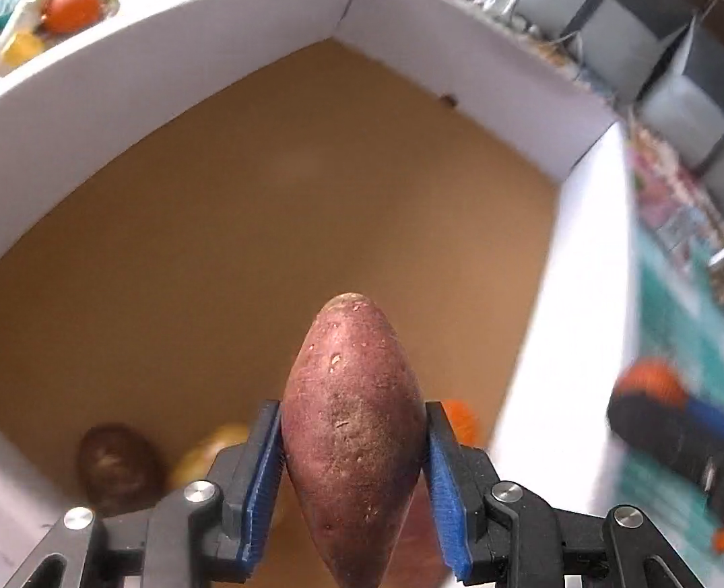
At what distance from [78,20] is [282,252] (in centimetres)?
38.4

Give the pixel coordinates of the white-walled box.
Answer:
[194,41]

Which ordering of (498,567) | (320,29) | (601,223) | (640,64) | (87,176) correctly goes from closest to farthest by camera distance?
(498,567)
(87,176)
(601,223)
(320,29)
(640,64)

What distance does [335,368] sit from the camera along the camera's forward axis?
0.320ft

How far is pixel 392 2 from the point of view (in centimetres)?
33.3

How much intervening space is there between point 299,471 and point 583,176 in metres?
0.361

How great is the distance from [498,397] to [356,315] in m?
0.164

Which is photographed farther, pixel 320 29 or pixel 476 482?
pixel 320 29

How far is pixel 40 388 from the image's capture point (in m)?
0.152

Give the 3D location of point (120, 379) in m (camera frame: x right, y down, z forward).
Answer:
(-0.114, 0.040, 0.171)

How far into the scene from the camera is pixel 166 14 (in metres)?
0.176

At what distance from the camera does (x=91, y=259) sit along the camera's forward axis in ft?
0.627

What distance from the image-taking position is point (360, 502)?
0.280 ft

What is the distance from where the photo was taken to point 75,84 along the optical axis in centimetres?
15.3

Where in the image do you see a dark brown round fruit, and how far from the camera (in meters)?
(119,466), 0.135 meters

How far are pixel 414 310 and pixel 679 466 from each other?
179 millimetres

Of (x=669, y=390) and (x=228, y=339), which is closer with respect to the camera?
(x=669, y=390)

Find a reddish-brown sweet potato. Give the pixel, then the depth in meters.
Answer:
(351, 450), 0.088 meters

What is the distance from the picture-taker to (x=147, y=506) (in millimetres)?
139

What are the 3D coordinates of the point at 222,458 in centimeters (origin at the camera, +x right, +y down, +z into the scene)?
(-3.2, 3.8, 8.8)
